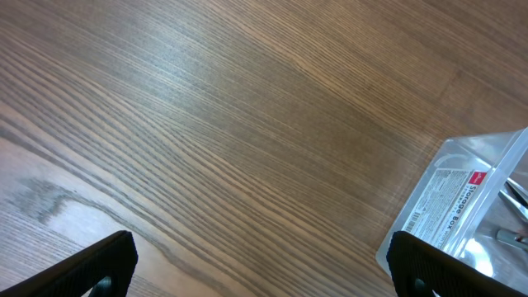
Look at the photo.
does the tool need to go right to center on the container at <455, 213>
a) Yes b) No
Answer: a) Yes
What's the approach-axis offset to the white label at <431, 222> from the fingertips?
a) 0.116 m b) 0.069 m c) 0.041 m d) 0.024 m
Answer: a) 0.116 m
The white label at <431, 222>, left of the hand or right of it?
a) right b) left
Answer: a) right
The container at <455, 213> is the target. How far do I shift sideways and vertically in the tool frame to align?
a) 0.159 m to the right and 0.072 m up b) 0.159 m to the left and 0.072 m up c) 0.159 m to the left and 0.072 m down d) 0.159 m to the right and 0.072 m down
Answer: d) 0.159 m to the right and 0.072 m down
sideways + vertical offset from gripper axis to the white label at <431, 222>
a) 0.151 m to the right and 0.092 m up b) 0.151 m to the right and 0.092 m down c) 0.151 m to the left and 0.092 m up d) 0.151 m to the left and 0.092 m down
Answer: b) 0.151 m to the right and 0.092 m down
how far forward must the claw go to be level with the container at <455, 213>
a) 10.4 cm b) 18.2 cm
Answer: a) 10.4 cm
